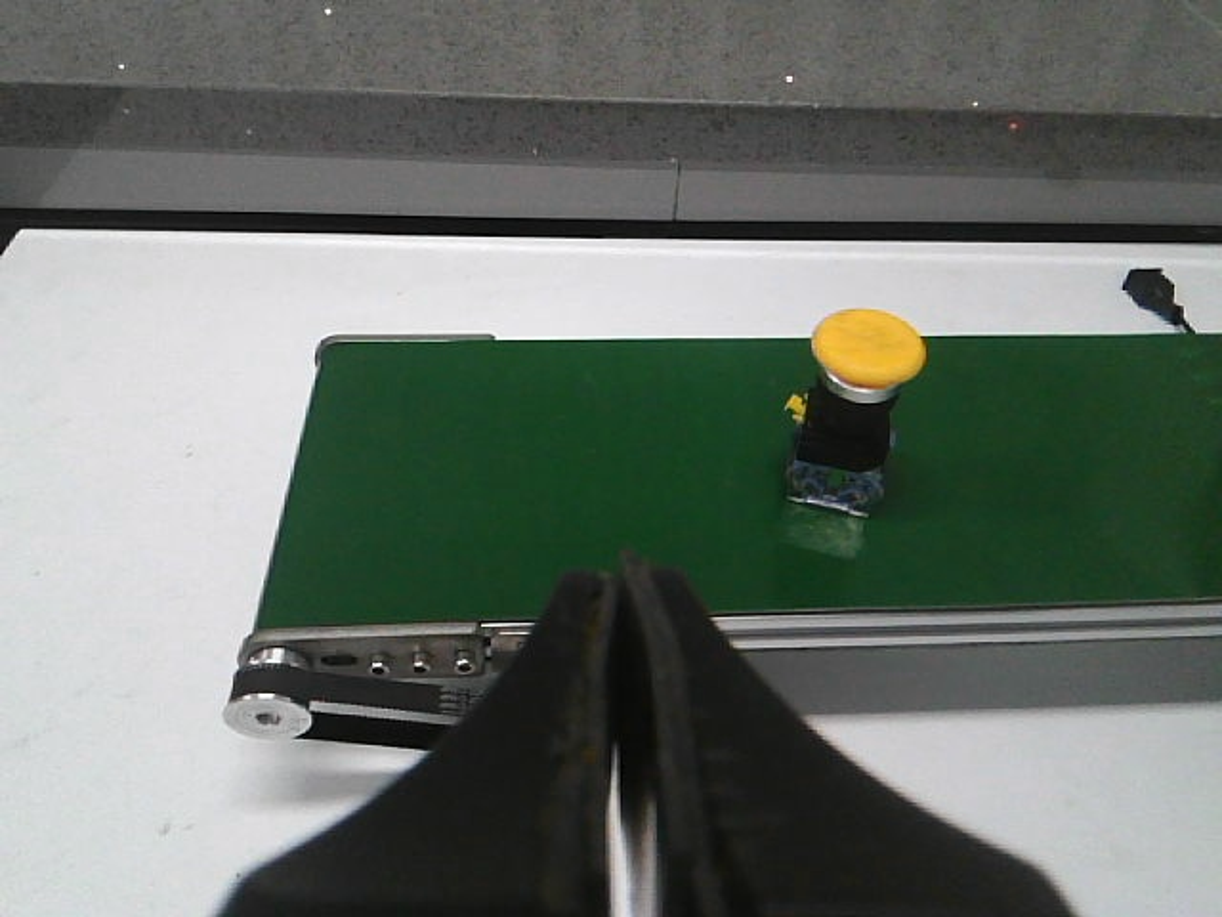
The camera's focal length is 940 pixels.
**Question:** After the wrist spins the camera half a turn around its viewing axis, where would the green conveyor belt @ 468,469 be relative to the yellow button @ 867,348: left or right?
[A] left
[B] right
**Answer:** B

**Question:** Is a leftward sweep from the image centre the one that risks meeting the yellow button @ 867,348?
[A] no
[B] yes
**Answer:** A

